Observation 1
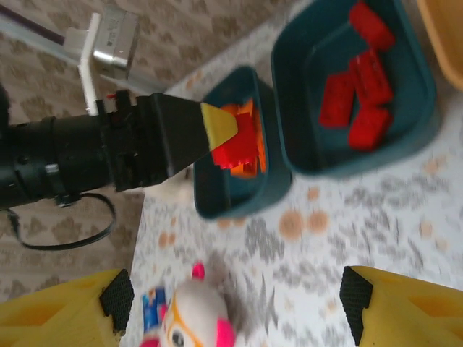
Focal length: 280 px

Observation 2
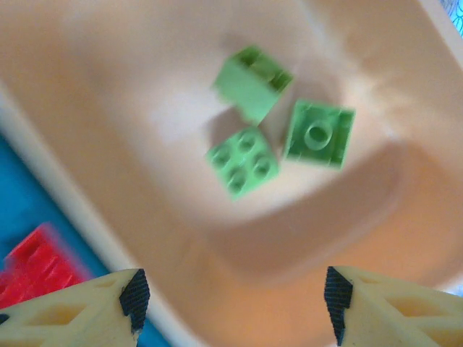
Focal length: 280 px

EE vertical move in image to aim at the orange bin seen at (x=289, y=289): down
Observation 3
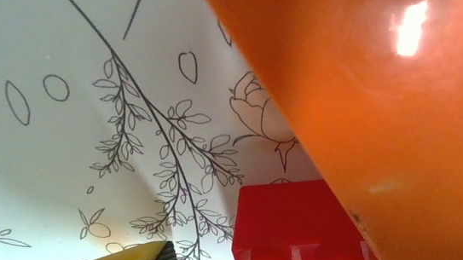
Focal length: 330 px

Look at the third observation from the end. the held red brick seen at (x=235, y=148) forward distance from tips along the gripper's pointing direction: 15.3cm
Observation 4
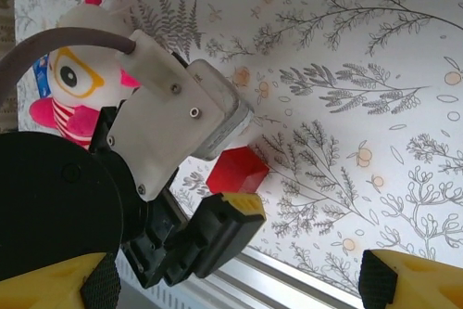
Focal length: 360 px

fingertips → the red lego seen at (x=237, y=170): 20.3cm
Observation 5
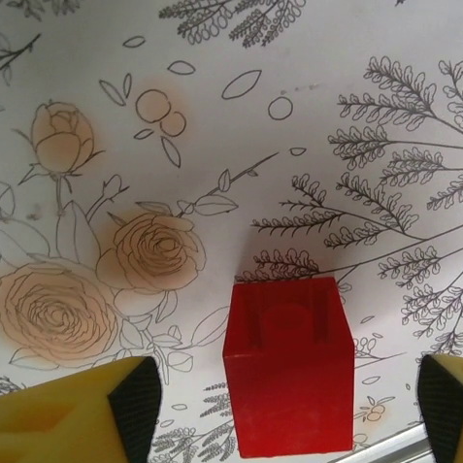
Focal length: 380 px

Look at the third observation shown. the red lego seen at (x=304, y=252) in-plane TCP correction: 0.6cm right and 1.8cm up
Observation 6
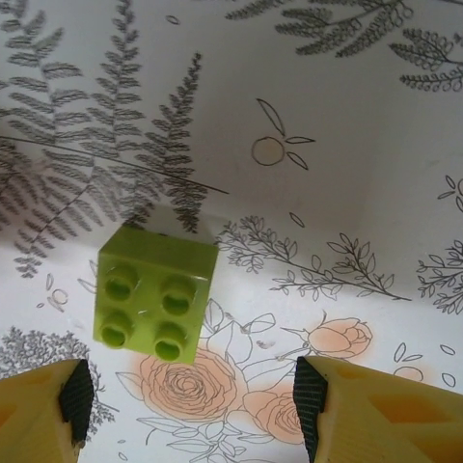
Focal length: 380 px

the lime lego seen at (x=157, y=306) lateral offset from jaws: 1.0cm left
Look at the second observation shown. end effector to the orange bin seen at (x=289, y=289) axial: 5.7cm
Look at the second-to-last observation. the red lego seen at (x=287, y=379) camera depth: 9.2cm
